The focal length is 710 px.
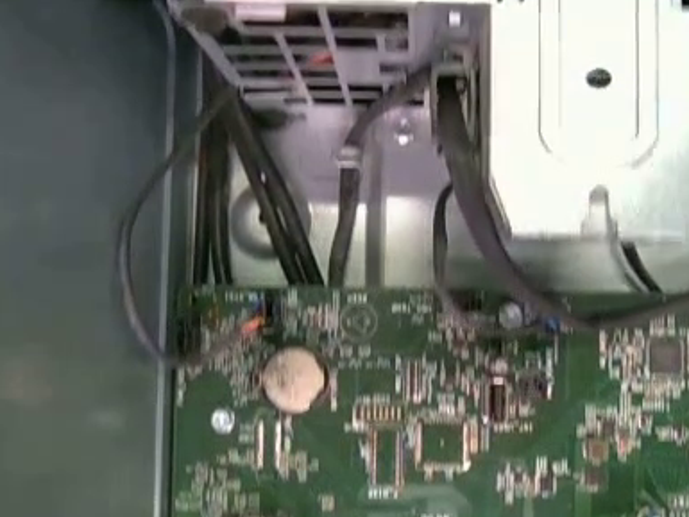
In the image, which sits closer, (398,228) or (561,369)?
(561,369)

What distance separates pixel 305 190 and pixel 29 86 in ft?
0.372

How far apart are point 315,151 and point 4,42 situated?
0.124m

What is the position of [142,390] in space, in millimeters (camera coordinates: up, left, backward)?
(-40, 61, -221)

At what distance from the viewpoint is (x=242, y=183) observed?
26.1 cm

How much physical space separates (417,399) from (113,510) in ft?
0.316

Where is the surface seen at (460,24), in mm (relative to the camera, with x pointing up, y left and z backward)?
(57, -28, -170)

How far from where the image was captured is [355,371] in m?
0.236

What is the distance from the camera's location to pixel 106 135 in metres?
0.196

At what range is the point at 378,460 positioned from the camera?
233 millimetres

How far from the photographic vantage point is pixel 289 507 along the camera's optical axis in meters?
0.235

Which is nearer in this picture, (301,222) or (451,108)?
(451,108)

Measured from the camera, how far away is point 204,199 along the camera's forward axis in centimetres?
26.0

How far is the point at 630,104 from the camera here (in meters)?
0.153

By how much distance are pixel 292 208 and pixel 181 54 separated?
62mm

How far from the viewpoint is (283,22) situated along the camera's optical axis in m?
0.178

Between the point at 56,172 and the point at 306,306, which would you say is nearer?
the point at 56,172

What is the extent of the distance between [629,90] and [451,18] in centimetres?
4.5

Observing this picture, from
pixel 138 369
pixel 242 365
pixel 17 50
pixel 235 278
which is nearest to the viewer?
pixel 17 50

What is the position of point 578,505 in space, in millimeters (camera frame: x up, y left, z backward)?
(-82, -78, -226)

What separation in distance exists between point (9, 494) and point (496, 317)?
14.7 centimetres

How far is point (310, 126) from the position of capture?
26.1 cm

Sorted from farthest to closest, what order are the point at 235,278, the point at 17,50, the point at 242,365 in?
the point at 235,278 > the point at 242,365 > the point at 17,50
